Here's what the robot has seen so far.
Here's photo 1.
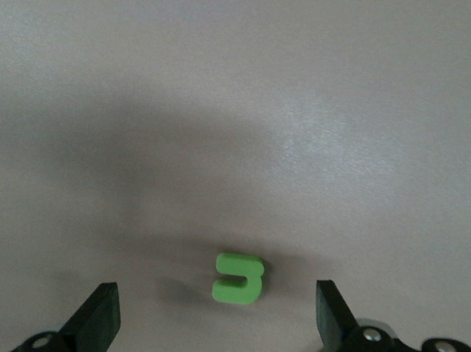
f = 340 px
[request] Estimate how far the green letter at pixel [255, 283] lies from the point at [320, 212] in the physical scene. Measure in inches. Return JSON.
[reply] {"answer_in": 1.9}
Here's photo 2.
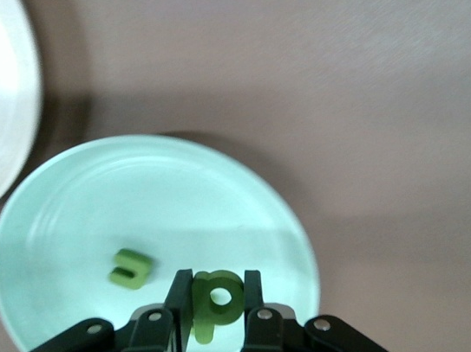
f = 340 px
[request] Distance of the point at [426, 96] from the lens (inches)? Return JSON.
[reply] {"answer_in": 7.4}
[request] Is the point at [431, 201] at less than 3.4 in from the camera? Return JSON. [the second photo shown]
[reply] {"answer": false}
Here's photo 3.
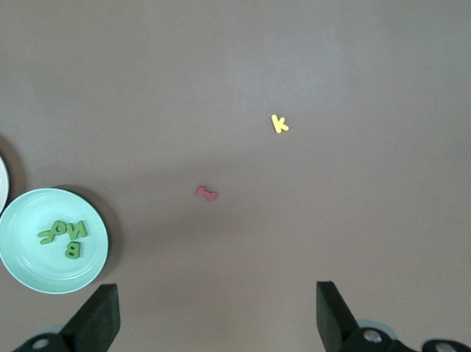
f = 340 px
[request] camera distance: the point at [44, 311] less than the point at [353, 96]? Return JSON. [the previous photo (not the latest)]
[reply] {"answer": false}
